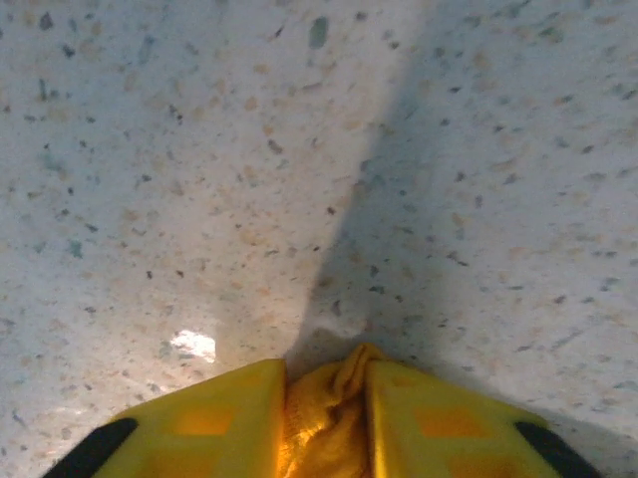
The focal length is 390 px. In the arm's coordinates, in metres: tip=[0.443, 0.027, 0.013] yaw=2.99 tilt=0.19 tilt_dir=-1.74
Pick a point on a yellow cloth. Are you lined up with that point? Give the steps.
Yellow cloth: at (327, 423)
Where the gripper would land: (324, 380)
Gap right in the image ≈ 0.002 m
Gap up in the image ≈ -0.004 m
Image right, in the arm's axes = (cos(yaw), sin(yaw)) = (cos(2.99), sin(2.99)) = (-0.989, 0.151)
Image up, in the arm's axes = (-sin(yaw), cos(yaw)) = (-0.151, -0.989)
Move = gap right × image right + gap up × image up = 0.002 × (-0.989, 0.151) + (-0.004) × (-0.151, -0.989) = (-0.001, 0.004) m
New position = tip + move = (0.443, 0.027) + (-0.001, 0.004) = (0.442, 0.031) m
Length of the move = √((-0.001)² + 0.004²) = 0.004 m
Lined up (within 0.02 m)? 0.004 < 0.02, so yes
